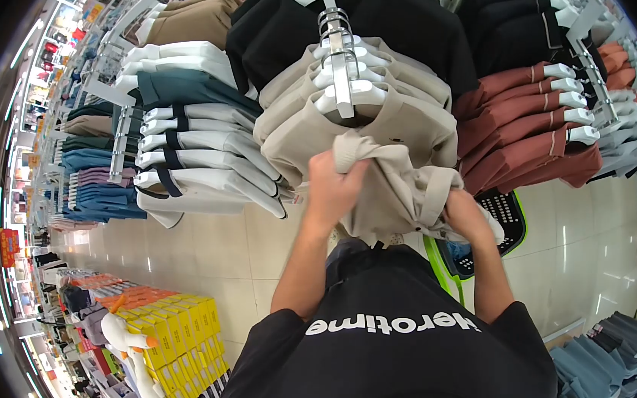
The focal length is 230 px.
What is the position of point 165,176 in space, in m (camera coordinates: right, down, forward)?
(-0.388, -0.062, 0.495)

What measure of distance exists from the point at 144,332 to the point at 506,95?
1.918m

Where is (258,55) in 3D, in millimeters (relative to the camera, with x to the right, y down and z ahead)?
(-130, -309, 417)

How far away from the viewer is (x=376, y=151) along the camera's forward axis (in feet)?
0.893

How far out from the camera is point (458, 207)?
1.259 ft

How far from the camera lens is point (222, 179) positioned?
0.541 m

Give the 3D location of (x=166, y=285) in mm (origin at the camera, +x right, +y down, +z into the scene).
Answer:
(-1702, 925, 2031)

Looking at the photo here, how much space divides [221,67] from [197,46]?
93 mm

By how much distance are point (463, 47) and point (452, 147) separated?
265 millimetres

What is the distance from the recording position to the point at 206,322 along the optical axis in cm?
155.8

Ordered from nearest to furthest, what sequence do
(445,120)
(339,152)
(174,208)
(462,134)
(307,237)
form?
(339,152) < (307,237) < (445,120) < (462,134) < (174,208)

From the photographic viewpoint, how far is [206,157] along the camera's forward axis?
0.542 m

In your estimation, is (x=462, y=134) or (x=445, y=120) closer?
(x=445, y=120)

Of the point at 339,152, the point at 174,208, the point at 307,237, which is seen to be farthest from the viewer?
the point at 174,208

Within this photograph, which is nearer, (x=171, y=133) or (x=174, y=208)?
(x=171, y=133)

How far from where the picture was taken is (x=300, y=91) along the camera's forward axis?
430mm

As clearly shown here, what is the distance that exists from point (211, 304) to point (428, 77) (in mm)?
2091

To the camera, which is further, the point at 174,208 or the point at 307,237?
the point at 174,208

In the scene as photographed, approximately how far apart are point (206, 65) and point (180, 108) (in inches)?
5.65

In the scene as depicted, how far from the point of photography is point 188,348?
49.74 inches

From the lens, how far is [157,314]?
1.228m

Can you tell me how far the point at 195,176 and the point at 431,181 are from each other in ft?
1.738

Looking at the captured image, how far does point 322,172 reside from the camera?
28.0 cm
